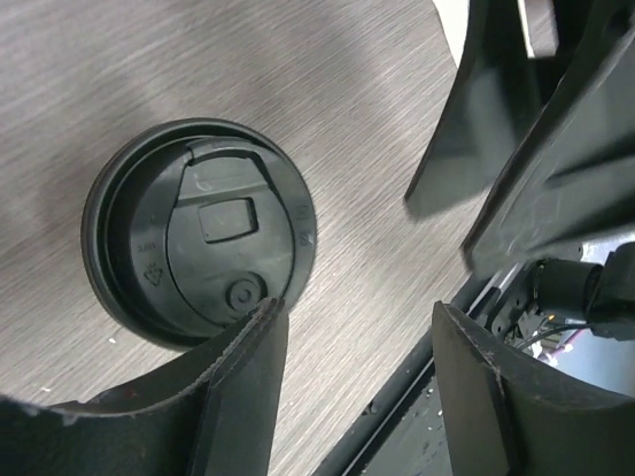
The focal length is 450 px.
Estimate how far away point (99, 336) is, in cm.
22.8
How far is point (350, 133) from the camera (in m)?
0.32
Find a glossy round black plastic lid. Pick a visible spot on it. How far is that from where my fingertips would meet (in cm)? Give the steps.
Where the fingertips would meet: at (358, 309), depth ≈ 14.9 cm
Glossy round black plastic lid: at (200, 222), depth ≈ 15.4 cm
Forward = object depth − fingertip depth = 15.4 − 14.9 = 0.5 cm
Right of the fingertips ≈ -5.4 cm
Down from the fingertips ≈ -2.9 cm
Total distance = √(forward² + right² + down²) = √(0.5² + (-5.4)² + (-2.9)²) = 6.1 cm
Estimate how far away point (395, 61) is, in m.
0.34
